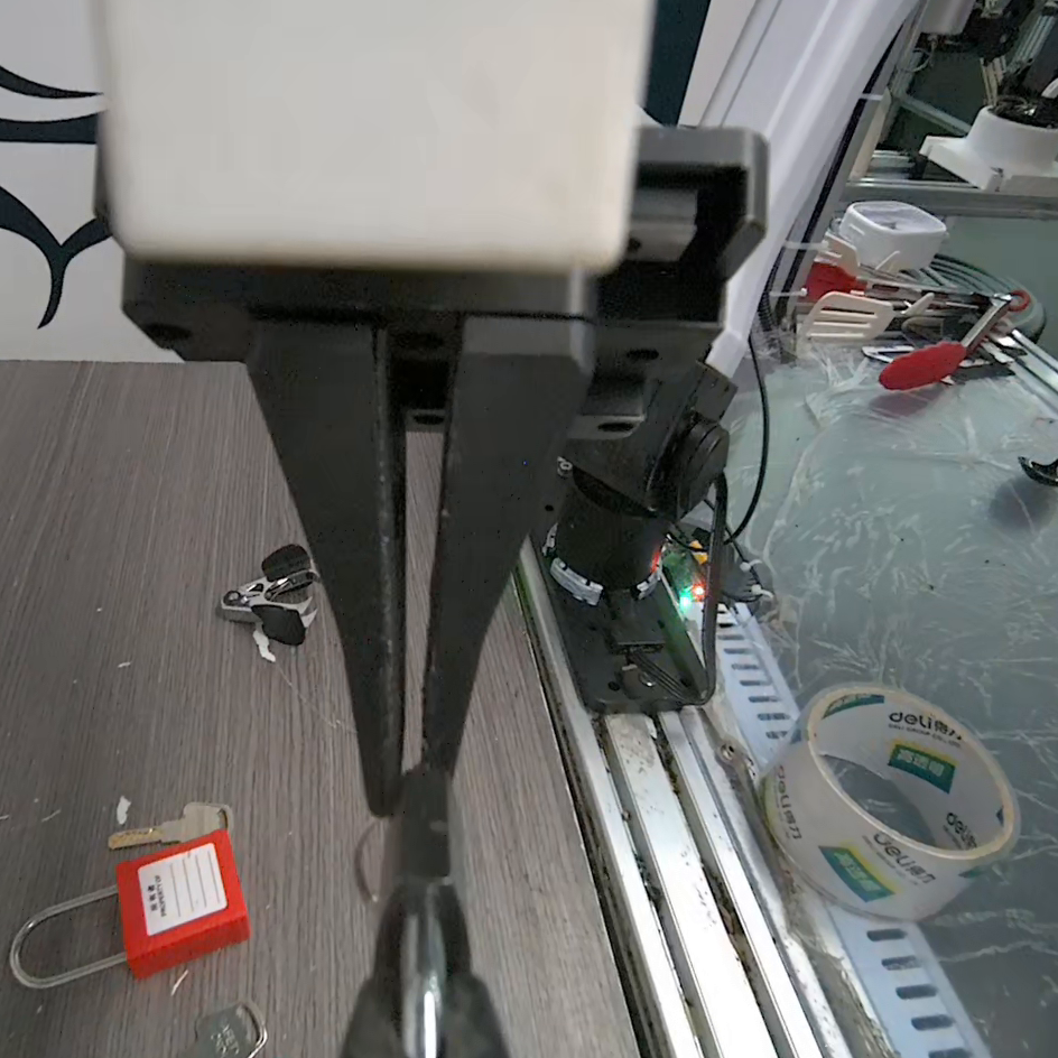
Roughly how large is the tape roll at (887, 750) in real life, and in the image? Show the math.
True size ≈ 9.9 cm
Edge pixels: (825, 894), (951, 718)
Size in pixels = √((951 − 825)² + (894 − 718)²) = 216 px
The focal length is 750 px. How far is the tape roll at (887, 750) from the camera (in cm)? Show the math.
Depth = focal length × true size / size in pixels = 750 × 9.9 / 216 = 34.4 cm
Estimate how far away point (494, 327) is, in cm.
10.6
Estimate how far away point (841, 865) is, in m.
0.322
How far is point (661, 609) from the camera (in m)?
0.442
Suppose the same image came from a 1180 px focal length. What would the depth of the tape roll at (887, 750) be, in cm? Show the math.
Depth = focal length × true size / size in pixels = 1180 × 9.9 / 216 = 54.1 cm
